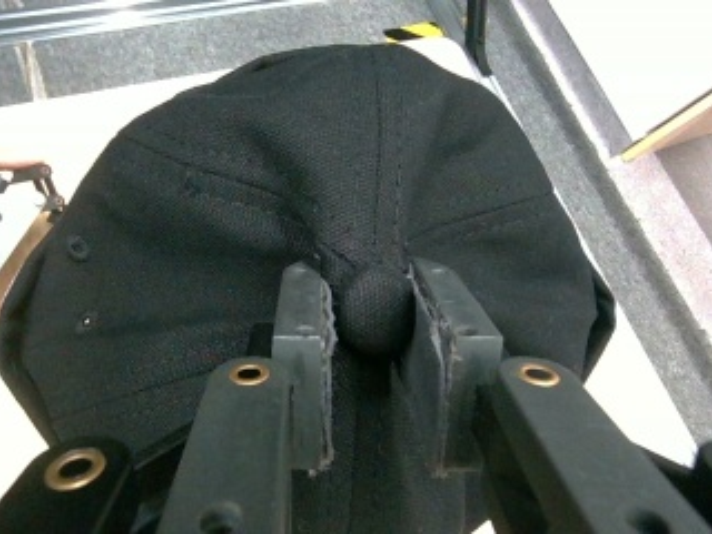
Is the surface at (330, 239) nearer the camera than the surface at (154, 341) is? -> yes
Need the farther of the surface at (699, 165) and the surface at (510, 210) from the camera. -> the surface at (699, 165)
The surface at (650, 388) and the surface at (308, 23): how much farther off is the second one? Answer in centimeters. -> 82.9 cm
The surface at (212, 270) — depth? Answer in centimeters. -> 12.1 cm
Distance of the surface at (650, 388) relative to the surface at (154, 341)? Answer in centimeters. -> 49.6 cm
